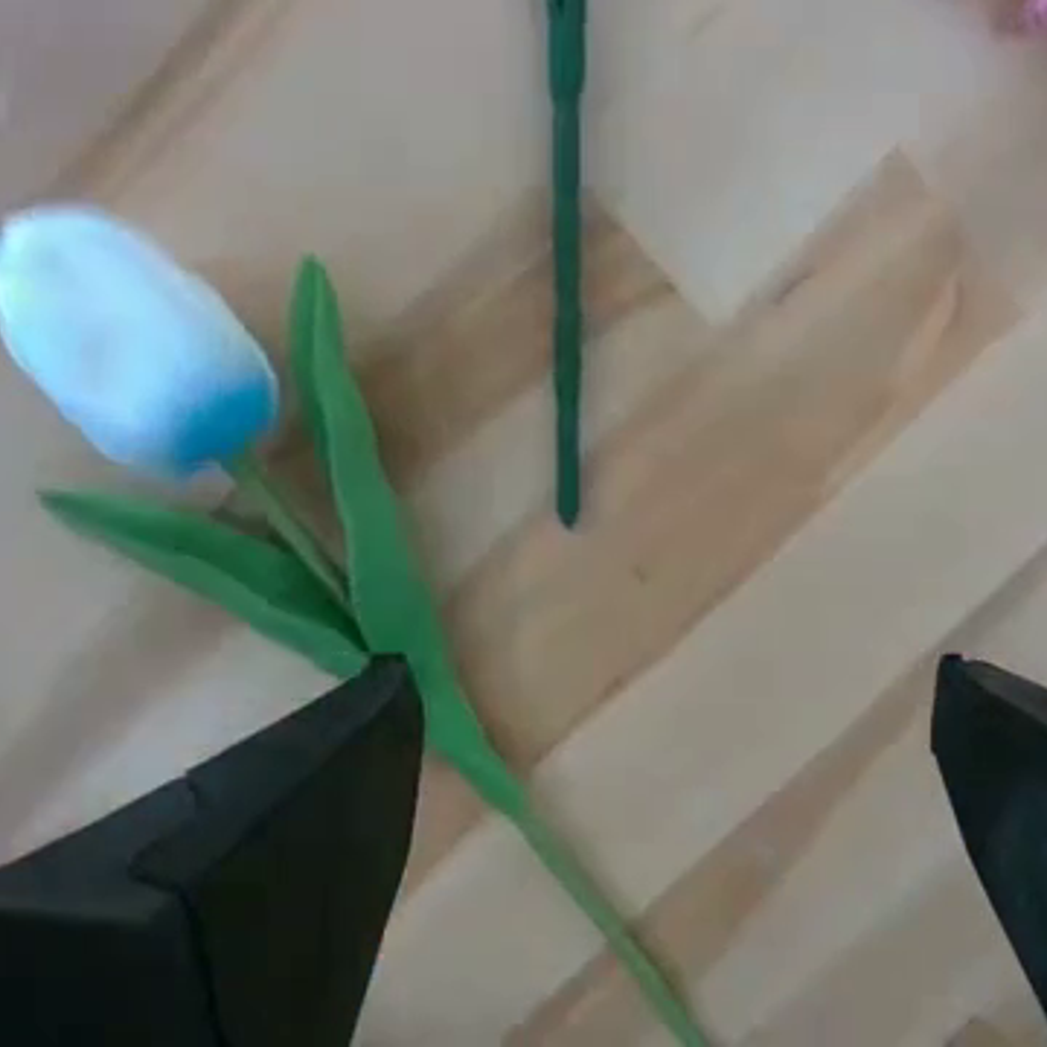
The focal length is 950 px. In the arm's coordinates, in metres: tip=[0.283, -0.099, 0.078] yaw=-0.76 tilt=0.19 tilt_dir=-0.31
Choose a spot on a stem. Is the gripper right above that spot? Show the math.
Stem: at (254, 481)
Spot straight below the gripper: (582, 516)
Error right in the image ≈ -0.061 m
Error up in the image ≈ 0.011 m
Image right, in the arm's axes = (cos(yaw), sin(yaw)) = (cos(-0.76), sin(-0.76)) = (0.725, -0.689)
Image up, in the arm's axes = (-sin(yaw), cos(yaw)) = (0.689, 0.725)
Move = error right × image right + error up × image up = -0.061 × (0.725, -0.689) + 0.011 × (0.689, 0.725) = (-0.037, 0.050) m
Goal = tip + move = (0.283, -0.099) + (-0.037, 0.050) = (0.246, -0.049) m
Distance to move = √((-0.037)² + 0.050²) = 0.062 m
Lined up (within 0.02 m)? 0.062 ≥ 0.02, so no
